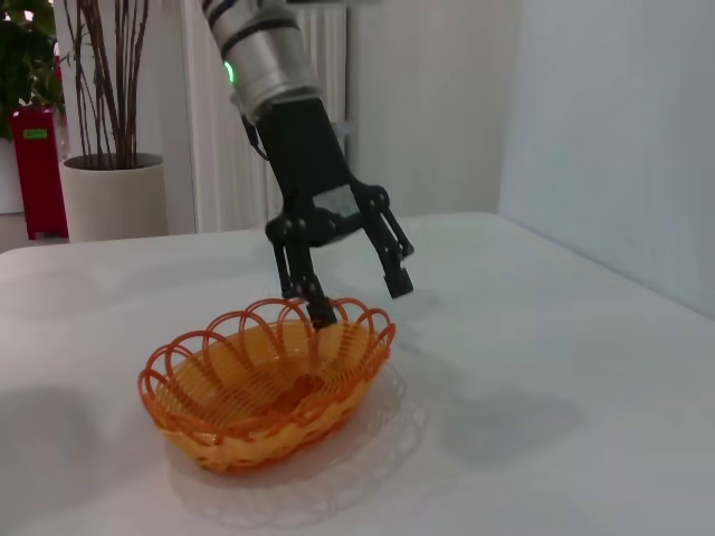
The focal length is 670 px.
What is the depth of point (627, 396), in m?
0.454
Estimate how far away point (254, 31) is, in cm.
40.5
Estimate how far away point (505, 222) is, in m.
0.870
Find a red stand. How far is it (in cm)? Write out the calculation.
Pixel: (35, 169)
Edge pixels: (30, 105), (47, 236)
Apparent size = √((47 - 30)² + (236 - 105)²) = 132 px
Real size ≈ 53.0 cm
Depth = focal length × real size / apparent size = 670 × 53.0 / 132 = 269.0 cm
